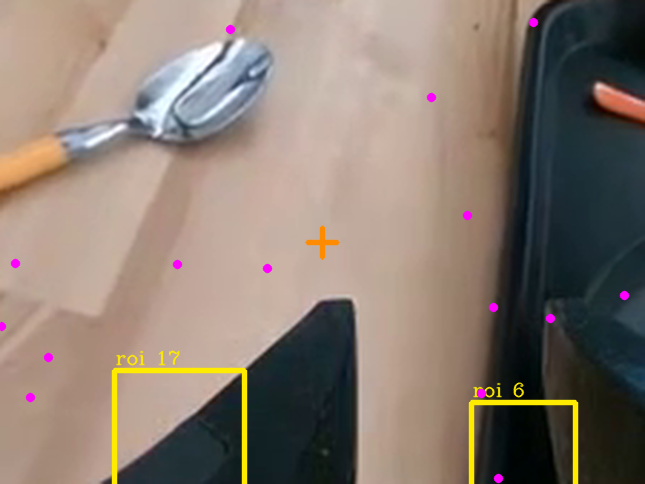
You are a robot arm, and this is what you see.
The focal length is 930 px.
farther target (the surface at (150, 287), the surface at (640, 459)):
The surface at (150, 287)
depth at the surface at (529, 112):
405 millimeters
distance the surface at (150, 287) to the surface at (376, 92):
154 millimeters
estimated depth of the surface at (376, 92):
424 millimeters
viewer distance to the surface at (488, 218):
383 millimeters
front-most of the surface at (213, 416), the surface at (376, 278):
The surface at (213, 416)
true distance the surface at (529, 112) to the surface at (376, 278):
115 millimeters
